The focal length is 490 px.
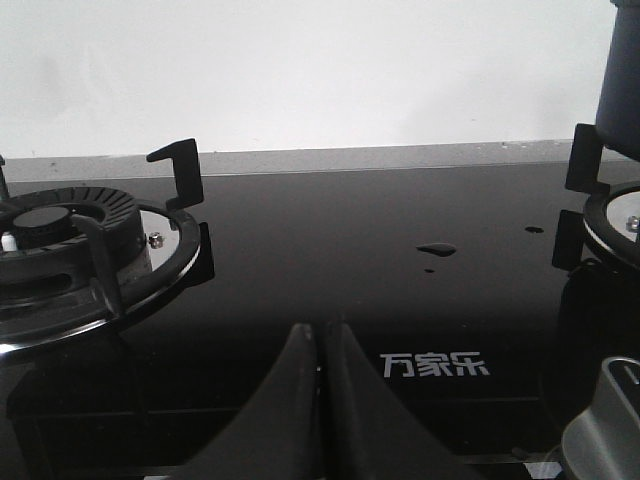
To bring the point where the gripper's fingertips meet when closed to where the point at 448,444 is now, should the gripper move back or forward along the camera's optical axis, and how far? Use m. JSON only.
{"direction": "forward", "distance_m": 0.071}

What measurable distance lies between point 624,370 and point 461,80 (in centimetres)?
41.2

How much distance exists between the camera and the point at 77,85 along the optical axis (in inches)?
20.59

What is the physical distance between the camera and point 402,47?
20.17 inches

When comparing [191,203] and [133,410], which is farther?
[191,203]

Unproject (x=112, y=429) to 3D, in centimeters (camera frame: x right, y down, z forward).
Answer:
(-8.4, 8.5, 20.2)

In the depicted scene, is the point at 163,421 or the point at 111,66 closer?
the point at 163,421

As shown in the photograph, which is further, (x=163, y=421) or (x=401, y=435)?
(x=163, y=421)

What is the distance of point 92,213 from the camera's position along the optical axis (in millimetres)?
329

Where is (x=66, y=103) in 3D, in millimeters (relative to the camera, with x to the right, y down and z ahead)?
(-271, -124, 531)

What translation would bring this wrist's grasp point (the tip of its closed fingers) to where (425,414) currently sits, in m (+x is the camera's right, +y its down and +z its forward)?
(0.043, 0.046, 0.085)

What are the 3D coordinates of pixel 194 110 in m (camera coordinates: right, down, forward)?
(-0.136, -0.118, 0.535)

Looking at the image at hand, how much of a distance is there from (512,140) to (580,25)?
0.423 feet

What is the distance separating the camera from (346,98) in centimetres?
53.3

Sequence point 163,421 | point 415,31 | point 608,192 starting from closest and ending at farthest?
point 163,421, point 608,192, point 415,31

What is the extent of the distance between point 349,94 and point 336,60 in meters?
0.038

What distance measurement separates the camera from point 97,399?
218mm

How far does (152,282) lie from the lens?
28.7 cm

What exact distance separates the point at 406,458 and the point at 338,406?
0.018 metres

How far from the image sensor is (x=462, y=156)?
0.512 m

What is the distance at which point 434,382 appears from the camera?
0.217 metres

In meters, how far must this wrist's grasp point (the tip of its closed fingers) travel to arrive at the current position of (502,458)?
0.107

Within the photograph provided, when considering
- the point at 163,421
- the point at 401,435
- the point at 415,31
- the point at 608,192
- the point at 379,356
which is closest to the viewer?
the point at 401,435

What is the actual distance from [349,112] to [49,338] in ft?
1.237

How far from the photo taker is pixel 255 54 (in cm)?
51.1

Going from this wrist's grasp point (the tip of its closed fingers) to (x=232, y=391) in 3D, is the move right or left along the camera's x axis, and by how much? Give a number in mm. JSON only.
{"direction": "left", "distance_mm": 38}

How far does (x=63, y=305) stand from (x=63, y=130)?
339 mm
